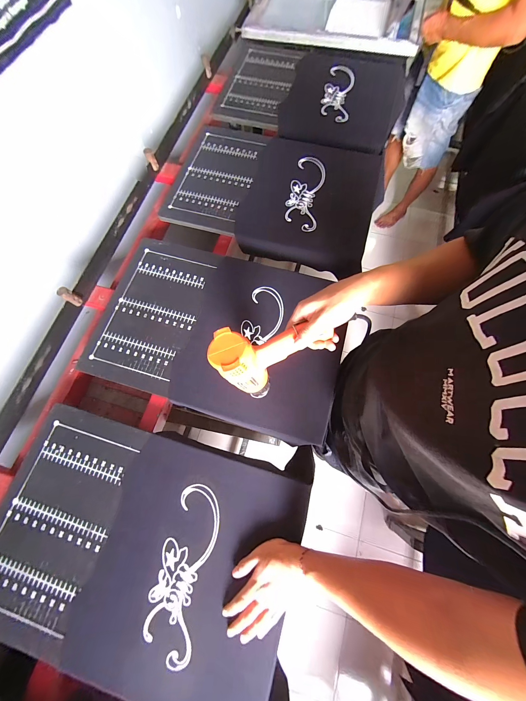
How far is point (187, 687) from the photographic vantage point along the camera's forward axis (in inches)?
16.09

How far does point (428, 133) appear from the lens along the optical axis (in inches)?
48.02

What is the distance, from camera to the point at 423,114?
1.195 metres

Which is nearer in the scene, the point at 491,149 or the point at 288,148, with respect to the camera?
the point at 288,148

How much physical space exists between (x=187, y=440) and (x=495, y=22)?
1597mm

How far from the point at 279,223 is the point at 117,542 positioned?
841 mm

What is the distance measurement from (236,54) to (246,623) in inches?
69.21

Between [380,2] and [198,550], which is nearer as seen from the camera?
[198,550]

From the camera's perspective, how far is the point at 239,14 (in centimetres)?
103.6

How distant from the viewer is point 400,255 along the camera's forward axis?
192.5 cm

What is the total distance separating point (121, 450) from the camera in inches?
20.76

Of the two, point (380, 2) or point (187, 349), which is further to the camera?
point (380, 2)

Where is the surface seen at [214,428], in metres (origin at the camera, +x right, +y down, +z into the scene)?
(-0.153, 0.248, 0.776)

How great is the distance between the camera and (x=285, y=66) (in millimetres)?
930

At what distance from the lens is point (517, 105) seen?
3.145 feet

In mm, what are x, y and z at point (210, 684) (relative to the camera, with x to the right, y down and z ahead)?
(-88, 558, 409)

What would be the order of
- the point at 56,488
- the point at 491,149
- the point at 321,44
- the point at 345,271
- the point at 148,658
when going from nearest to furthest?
1. the point at 148,658
2. the point at 56,488
3. the point at 345,271
4. the point at 321,44
5. the point at 491,149

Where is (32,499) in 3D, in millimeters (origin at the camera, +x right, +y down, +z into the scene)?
(-476, 307, 505)

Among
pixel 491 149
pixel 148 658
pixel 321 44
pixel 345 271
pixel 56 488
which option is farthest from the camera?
pixel 491 149

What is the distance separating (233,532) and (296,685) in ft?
4.458

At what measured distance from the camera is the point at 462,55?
37.45 inches

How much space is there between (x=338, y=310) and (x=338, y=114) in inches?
36.93

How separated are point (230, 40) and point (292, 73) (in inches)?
13.20
